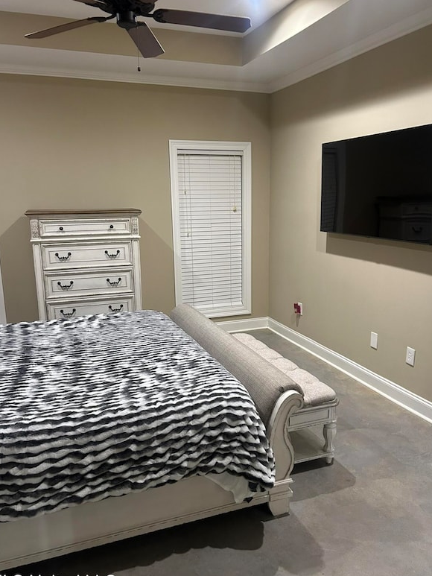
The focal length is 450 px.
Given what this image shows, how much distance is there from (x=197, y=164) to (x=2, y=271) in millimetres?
2186

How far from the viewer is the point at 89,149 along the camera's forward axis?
4.34 metres

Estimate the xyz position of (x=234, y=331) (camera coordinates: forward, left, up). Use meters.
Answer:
(5.26, -0.21, -0.52)

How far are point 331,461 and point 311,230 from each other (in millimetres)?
2328

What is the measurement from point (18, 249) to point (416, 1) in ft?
12.1

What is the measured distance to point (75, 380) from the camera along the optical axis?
84.1 inches

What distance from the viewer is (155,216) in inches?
183

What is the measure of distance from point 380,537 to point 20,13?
412 centimetres

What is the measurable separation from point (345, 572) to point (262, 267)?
3.65 meters

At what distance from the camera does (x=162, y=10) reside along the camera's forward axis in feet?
7.32

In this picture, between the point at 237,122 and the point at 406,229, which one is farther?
the point at 237,122

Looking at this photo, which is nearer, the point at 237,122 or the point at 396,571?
the point at 396,571

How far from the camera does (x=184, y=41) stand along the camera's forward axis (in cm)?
384

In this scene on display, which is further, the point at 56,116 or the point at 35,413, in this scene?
the point at 56,116

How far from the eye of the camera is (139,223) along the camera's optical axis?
4.61 m

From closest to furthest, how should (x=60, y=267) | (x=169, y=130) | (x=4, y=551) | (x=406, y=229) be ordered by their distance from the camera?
(x=4, y=551) < (x=406, y=229) < (x=60, y=267) < (x=169, y=130)

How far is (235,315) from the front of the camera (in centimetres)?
521

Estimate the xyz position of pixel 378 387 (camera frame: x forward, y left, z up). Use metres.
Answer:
(3.52, -1.29, -0.79)

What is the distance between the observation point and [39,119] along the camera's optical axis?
4.15 metres

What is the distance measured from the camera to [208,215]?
490cm

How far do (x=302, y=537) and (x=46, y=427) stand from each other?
1244mm

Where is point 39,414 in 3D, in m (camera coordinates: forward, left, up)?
(1.81, 0.71, -0.51)

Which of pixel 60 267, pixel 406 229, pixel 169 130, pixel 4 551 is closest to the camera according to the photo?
pixel 4 551
